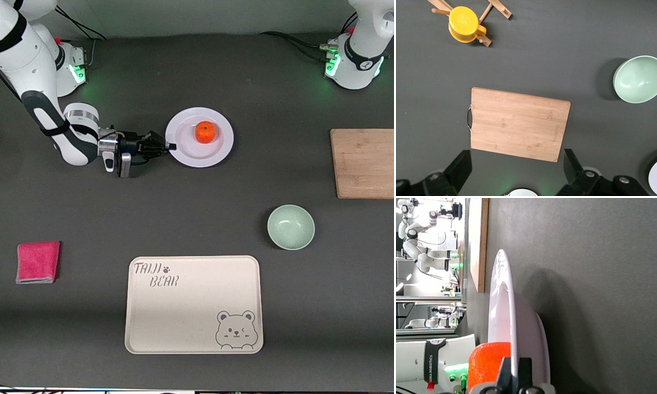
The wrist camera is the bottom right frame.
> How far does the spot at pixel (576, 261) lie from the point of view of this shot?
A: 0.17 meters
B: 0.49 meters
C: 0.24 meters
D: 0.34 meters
A
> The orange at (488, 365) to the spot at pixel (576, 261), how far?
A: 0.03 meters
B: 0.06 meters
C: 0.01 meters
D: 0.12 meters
D
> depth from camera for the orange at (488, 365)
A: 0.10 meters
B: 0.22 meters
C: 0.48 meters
B
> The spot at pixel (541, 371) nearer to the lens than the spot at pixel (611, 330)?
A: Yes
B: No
B
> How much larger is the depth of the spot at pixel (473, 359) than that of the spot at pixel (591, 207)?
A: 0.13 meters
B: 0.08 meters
B
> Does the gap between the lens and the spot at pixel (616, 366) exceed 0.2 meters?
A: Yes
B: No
B
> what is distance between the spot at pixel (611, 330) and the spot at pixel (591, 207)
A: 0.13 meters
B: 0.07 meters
B
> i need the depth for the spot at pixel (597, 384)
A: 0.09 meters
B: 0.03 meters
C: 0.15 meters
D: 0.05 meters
C
